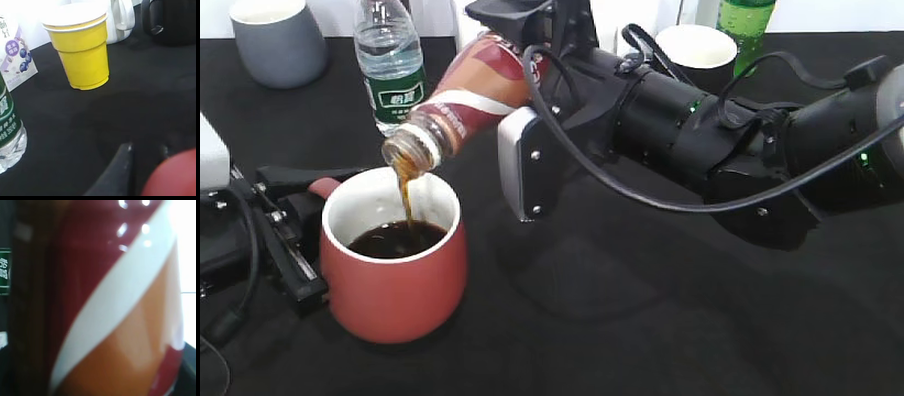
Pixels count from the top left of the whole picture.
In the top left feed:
Operator: Edge to edge, how wide is the yellow paper cup at (82, 47)?
[A] 27 millimetres
[B] 56 millimetres
Robot: [B] 56 millimetres
Operator: farther from camera: the white mug at (117, 6) or the yellow paper cup at (82, 47)?
[A] the yellow paper cup
[B] the white mug
Robot: [B] the white mug
Operator: The yellow paper cup at (82, 47): how long?
[A] 28 millimetres
[B] 53 millimetres
[C] 101 millimetres
[D] 192 millimetres
Robot: [C] 101 millimetres
Operator: Can you measure the white mug at (117, 6) to the yellow paper cup at (82, 47)?
[A] 45 millimetres
[B] 25 millimetres
[C] 80 millimetres
[D] 142 millimetres
Robot: [D] 142 millimetres
